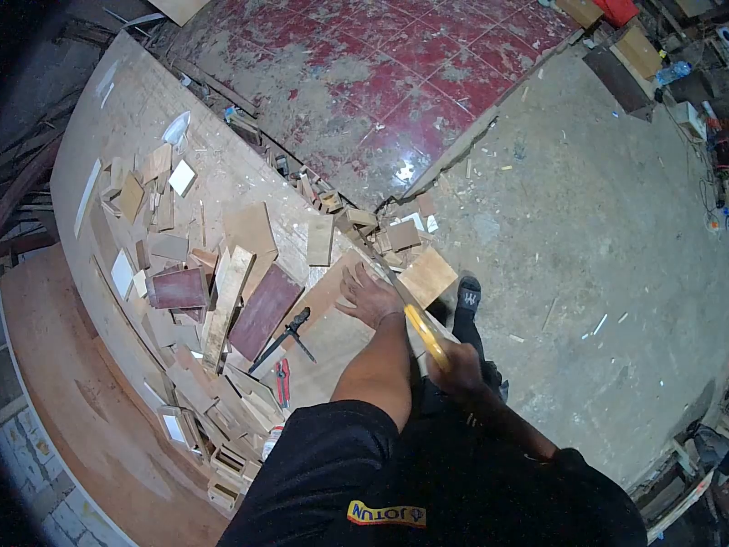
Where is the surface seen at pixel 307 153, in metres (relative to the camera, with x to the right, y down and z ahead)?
(-0.276, -0.560, 1.213)

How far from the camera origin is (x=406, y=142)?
1.122 metres

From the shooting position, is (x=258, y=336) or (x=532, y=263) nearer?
(x=258, y=336)

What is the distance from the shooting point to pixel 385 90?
108.7 cm

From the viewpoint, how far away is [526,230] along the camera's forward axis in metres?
1.207

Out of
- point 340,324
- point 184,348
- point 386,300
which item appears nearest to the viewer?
point 386,300

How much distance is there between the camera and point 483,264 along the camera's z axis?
128.0 centimetres

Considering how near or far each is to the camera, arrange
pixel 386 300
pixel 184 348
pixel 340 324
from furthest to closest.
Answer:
pixel 184 348, pixel 340 324, pixel 386 300

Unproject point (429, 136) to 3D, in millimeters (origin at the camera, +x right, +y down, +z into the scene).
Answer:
(266, -598, 1093)

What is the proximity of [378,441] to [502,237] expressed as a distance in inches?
48.81

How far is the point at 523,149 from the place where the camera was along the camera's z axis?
44.50 inches

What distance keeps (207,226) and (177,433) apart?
2.283 feet

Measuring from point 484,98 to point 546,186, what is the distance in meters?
0.546

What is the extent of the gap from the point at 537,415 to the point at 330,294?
1.607 meters

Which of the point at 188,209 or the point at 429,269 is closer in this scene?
the point at 429,269

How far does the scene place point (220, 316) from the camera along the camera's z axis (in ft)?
2.179

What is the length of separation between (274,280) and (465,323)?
893 millimetres

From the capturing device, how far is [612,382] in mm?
1263

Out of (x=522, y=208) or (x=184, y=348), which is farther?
(x=522, y=208)

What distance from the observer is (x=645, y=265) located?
112.0 centimetres

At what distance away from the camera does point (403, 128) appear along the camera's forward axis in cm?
111.2

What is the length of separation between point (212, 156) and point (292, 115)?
0.697 metres

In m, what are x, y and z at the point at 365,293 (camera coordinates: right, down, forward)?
(0.001, 0.042, 0.587)
